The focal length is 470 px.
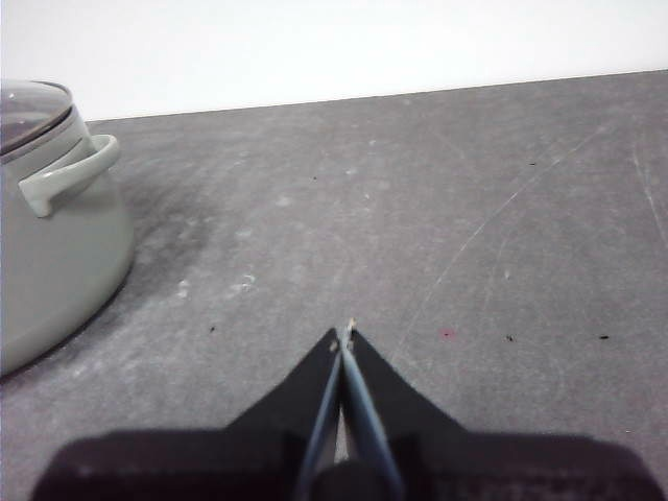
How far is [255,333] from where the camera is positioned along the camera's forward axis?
0.316m

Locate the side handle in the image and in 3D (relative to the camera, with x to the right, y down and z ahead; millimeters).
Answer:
(69, 171), at (-158, -45, 274)

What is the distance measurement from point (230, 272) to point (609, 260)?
11.12 inches

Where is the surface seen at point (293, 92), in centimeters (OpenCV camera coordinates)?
(-7.8, -25.3, 76.0)

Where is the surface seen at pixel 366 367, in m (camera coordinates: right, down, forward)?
(0.005, 0.026, 0.103)

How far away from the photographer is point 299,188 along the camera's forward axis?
499 millimetres

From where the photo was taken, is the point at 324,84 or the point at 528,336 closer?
the point at 528,336

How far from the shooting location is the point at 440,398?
255mm

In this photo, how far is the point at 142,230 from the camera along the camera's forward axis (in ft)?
1.514

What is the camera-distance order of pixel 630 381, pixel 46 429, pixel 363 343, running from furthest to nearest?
pixel 46 429 > pixel 630 381 > pixel 363 343

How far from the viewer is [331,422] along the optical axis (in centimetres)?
10.5

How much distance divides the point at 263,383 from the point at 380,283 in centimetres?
11.3

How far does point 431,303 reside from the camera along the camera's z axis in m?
0.319

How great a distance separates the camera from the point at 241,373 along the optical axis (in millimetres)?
289

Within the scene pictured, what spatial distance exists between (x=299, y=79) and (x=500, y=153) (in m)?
0.380

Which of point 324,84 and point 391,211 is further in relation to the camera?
point 324,84

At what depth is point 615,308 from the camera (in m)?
0.294

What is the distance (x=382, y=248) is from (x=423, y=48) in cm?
43.8
